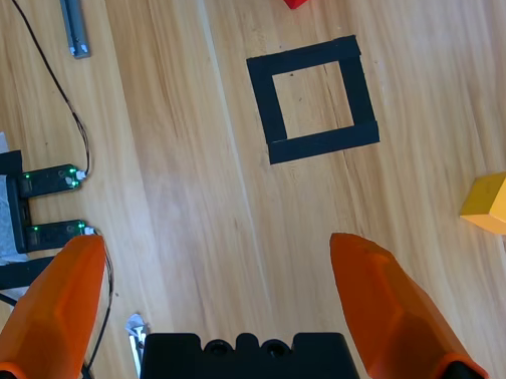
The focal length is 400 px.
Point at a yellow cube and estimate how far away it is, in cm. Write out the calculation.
Pixel: (494, 207)
Opposite edges: (491, 174), (491, 232)
Size in the image = 232 - 174 = 58 px
Real size ≈ 5.0 cm
Distance from the camera = focal length · real size / size in the image = 400 · 5.0 / 58 = 34.5 cm
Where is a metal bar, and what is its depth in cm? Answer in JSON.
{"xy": [78, 46], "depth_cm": 36.1}
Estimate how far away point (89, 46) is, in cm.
37.3
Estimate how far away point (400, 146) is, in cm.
35.8
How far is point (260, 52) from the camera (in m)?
0.365
